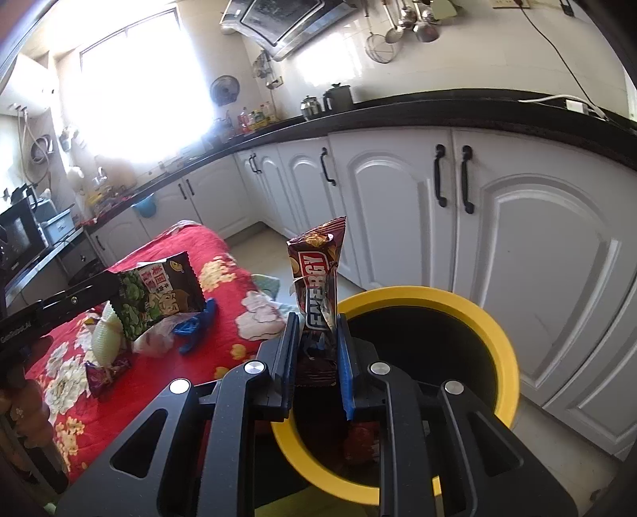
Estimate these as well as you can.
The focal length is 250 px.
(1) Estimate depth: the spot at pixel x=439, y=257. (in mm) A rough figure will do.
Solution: 523 mm.
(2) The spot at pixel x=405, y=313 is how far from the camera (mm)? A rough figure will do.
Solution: 319 mm.
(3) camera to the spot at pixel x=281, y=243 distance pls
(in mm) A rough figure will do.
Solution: 1656 mm.
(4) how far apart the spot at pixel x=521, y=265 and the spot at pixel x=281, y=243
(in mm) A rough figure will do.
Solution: 1469 mm.
